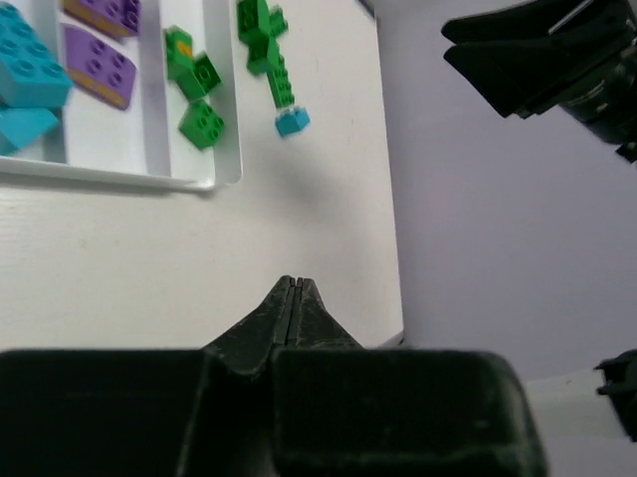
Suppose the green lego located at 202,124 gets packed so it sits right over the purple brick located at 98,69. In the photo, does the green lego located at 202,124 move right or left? Left.
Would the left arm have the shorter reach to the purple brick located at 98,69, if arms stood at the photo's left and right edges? Yes.
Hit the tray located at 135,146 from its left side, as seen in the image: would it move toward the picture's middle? Yes.
